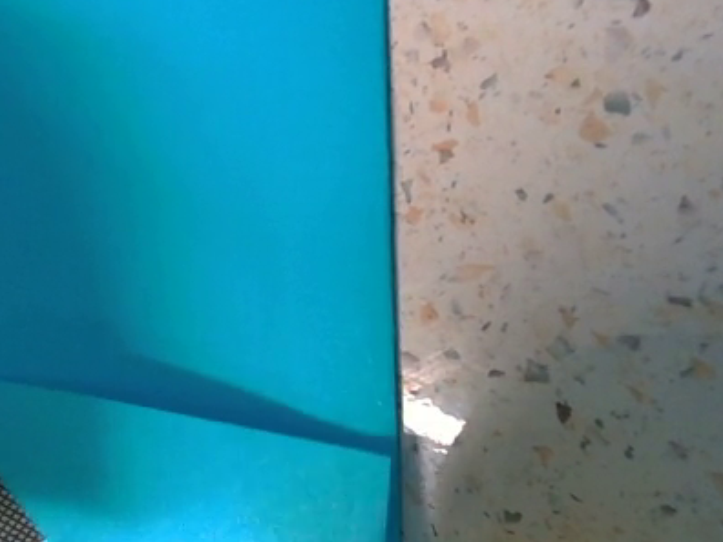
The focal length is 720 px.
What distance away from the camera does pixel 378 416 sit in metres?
0.099

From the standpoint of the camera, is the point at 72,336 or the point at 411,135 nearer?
the point at 411,135

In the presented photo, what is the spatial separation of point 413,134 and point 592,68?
0.023 meters

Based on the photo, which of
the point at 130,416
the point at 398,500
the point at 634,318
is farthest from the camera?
the point at 130,416

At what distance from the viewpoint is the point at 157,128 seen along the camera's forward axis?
11.6cm

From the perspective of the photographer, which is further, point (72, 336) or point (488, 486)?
point (72, 336)

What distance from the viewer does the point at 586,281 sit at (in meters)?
0.080

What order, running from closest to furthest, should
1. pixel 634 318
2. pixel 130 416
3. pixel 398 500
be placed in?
1. pixel 634 318
2. pixel 398 500
3. pixel 130 416

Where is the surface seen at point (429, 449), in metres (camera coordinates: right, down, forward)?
(0.009, 0.024, 0.095)

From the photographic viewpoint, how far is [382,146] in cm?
9.3

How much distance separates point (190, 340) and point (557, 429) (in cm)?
6.2

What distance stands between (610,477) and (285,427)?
0.049 meters

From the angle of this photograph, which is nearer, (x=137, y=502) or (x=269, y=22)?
(x=269, y=22)

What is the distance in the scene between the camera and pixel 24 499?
133 mm

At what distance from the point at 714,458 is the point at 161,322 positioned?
0.087 metres

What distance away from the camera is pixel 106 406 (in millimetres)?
131

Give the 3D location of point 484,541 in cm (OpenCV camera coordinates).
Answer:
(1.6, 3.6, 9.2)

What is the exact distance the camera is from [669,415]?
77 millimetres

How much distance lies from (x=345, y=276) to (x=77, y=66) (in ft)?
0.208

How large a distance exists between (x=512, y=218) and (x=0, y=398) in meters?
0.108

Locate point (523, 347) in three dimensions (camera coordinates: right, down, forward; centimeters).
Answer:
(2.0, 0.9, 8.6)

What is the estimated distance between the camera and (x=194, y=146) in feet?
0.367

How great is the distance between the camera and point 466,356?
9.0 centimetres
